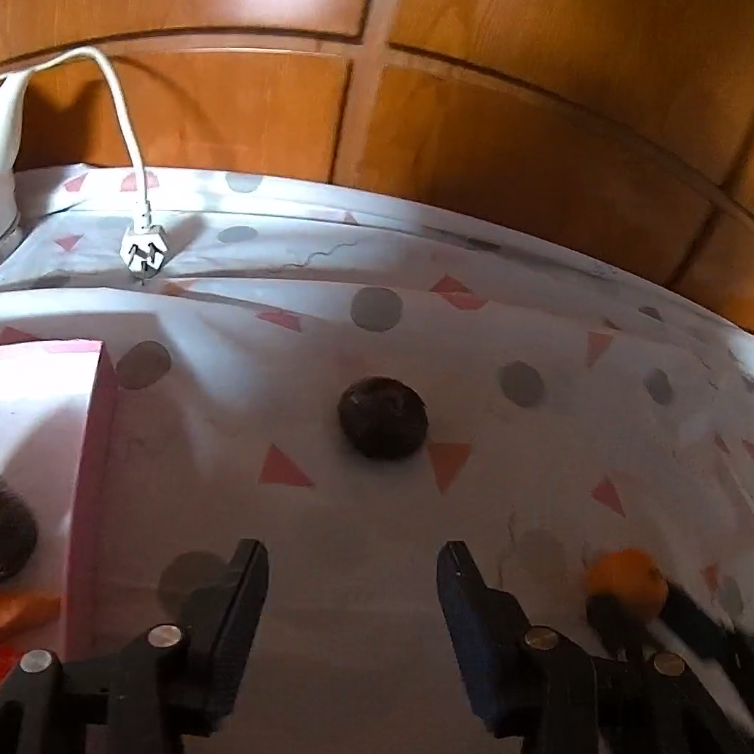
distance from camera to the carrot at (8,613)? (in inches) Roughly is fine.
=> 4 in
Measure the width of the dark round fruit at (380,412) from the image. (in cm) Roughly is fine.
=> 4 cm
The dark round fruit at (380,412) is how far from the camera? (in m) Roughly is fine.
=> 0.20 m
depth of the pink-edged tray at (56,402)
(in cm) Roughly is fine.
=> 18 cm
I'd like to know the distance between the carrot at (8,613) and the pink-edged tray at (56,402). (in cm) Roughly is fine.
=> 11 cm
